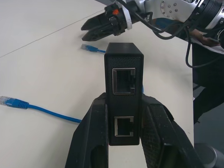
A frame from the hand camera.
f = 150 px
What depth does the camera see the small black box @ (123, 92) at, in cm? 7.8 cm
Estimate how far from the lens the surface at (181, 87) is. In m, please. 0.372 m
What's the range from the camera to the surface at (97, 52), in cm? 36.2 cm
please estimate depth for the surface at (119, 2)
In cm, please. 29.7 cm
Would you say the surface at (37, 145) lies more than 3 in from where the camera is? yep
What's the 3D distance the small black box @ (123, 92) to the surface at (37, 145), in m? 0.164 m
